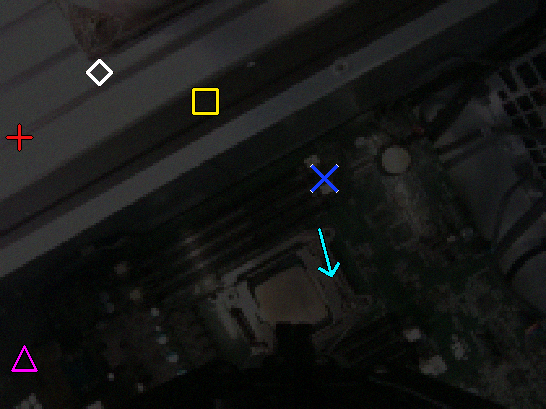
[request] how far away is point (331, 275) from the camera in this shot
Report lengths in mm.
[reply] That's 236mm.
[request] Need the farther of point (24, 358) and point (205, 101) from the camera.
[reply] Probably point (24, 358).
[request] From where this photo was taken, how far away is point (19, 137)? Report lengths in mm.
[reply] Around 268mm.
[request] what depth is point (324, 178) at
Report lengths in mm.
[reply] 236mm from the camera.
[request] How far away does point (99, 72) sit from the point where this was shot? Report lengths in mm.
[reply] Its depth is about 268mm.
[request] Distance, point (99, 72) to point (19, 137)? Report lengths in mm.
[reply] Roughly 82mm in a straight line.
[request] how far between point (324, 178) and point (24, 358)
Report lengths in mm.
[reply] Roughly 213mm in a straight line.
